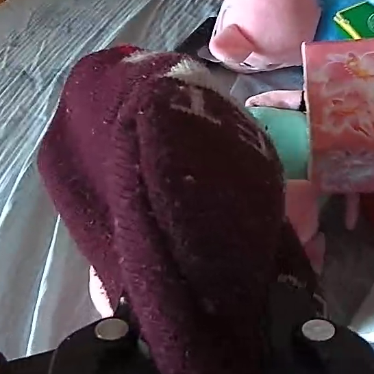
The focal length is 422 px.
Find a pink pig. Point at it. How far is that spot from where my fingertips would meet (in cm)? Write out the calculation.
Where the fingertips would meet: at (211, 251), depth ≈ 13.1 cm
Pink pig: at (260, 15), depth ≈ 32.1 cm
Forward = object depth − fingertip depth = 32.1 − 13.1 = 19.0 cm
Right of the fingertips ≈ 3.8 cm
Down from the fingertips ≈ -13.5 cm
Straight-line distance = √(forward² + right² + down²) = √(19.0² + 3.8² + (-13.5)²) = 23.6 cm
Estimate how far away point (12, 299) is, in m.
0.26
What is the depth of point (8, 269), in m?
0.27
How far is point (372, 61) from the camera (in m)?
0.22
